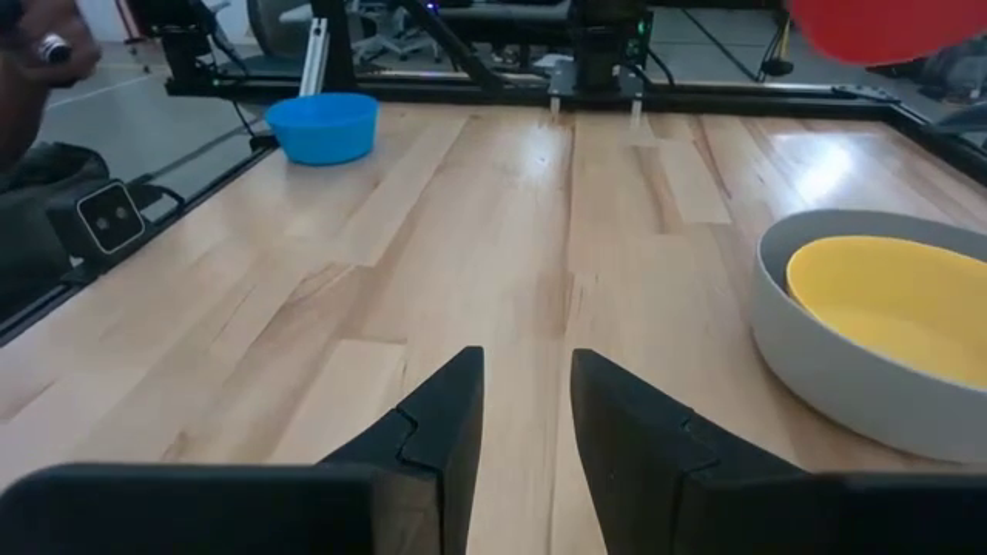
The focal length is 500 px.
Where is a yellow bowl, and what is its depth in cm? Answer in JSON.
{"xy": [892, 290], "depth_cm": 28.8}
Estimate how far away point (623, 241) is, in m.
0.40
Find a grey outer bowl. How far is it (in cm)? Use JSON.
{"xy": [899, 406], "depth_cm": 21.0}
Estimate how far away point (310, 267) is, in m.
0.37
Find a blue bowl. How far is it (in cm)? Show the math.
Pixel: (330, 136)
Edge pixels: (276, 136), (375, 122)
Size in the image = √((375 - 276)² + (136 - 122)²) = 100 px
Actual size ≈ 10.1 cm
Depth = focal length · actual size / size in the image = 500 · 10.1 / 100 = 50.5 cm
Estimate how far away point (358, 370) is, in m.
0.29
